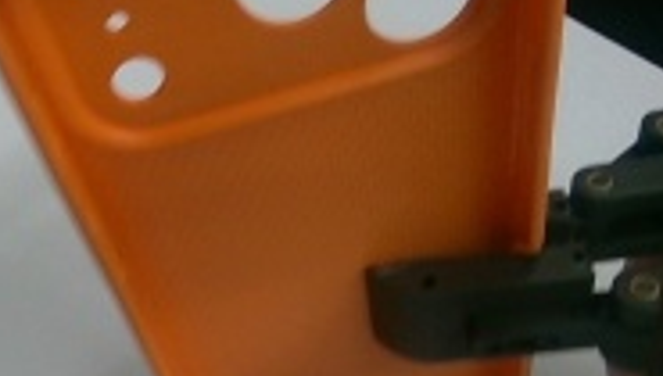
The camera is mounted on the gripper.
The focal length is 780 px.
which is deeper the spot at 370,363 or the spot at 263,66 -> The spot at 370,363
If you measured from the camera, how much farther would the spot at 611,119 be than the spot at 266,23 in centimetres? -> 28.1 cm
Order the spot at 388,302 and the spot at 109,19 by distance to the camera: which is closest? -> The spot at 109,19
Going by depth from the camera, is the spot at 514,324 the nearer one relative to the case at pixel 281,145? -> No
